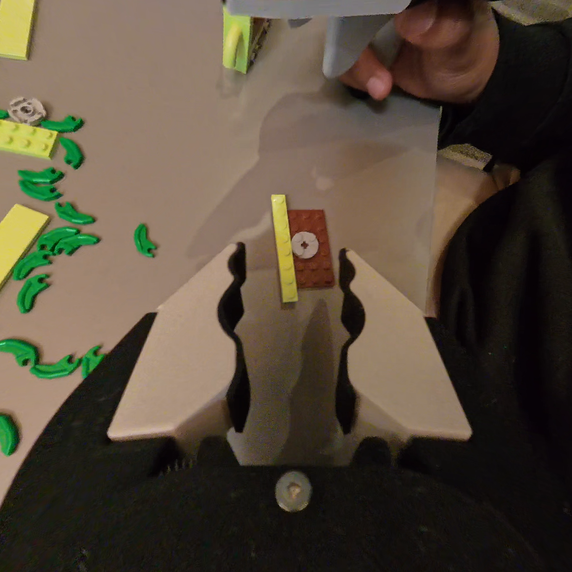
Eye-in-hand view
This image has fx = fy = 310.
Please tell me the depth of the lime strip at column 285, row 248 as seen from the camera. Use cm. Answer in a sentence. That's 17.6 cm.
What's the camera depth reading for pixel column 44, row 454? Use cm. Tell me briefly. Roughly 6.1 cm.
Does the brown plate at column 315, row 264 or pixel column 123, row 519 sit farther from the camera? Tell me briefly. Looks like the brown plate at column 315, row 264.
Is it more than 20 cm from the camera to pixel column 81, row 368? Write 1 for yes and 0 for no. 0
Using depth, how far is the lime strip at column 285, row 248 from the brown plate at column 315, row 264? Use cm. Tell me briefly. Roughly 2.0 cm in a straight line.
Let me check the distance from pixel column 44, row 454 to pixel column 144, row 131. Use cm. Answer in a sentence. It's about 17.7 cm.
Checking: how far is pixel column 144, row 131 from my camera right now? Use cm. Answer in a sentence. The depth is 18.3 cm.
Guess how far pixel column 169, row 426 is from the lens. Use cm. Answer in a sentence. Its depth is about 6.5 cm.
